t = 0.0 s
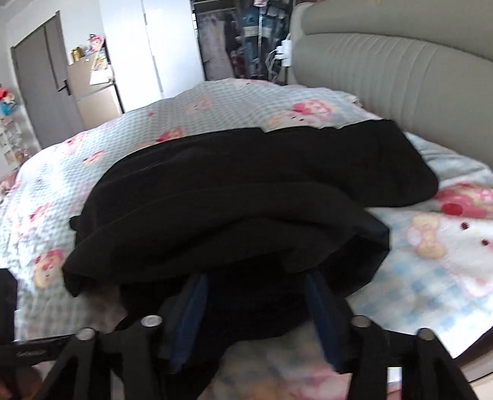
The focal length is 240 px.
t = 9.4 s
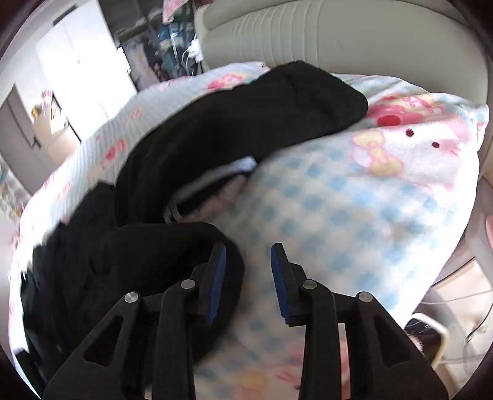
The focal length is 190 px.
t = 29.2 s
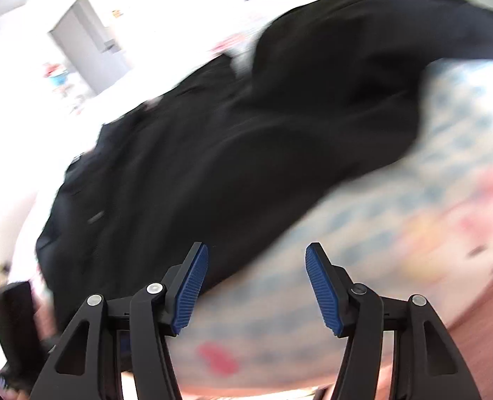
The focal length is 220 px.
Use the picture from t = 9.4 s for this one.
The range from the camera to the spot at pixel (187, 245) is 0.126m.
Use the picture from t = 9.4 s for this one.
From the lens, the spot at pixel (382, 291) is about 0.088m away.
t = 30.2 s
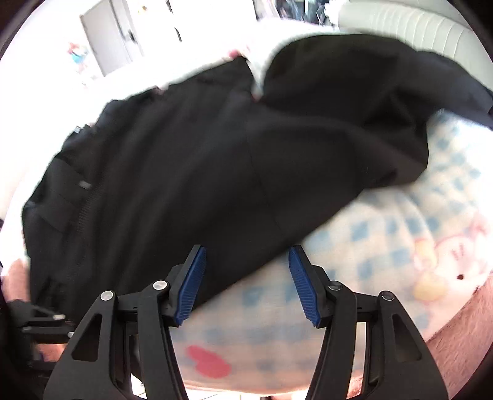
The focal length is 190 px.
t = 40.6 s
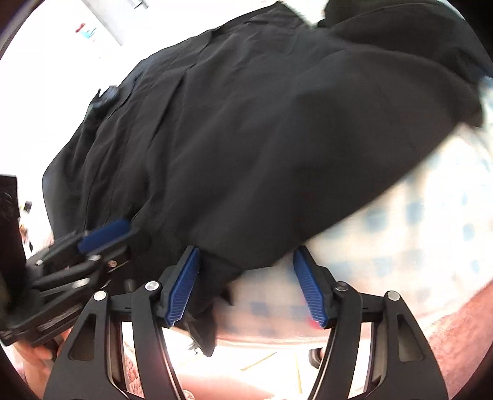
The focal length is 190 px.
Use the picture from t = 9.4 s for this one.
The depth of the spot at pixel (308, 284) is 0.073m.
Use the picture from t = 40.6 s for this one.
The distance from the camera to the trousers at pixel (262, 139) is 0.121m.
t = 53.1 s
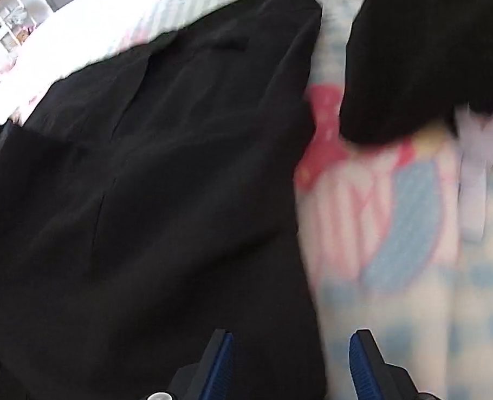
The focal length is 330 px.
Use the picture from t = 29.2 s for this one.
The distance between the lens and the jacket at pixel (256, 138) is 0.201m.
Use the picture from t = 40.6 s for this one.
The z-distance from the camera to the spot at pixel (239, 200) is 0.114m.
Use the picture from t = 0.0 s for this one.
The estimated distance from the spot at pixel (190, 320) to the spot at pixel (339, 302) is 0.063m.
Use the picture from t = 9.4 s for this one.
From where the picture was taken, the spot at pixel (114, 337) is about 0.046m away.
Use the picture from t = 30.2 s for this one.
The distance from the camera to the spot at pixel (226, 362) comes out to 0.100m.
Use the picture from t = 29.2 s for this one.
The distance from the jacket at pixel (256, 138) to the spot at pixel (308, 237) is 0.104m.
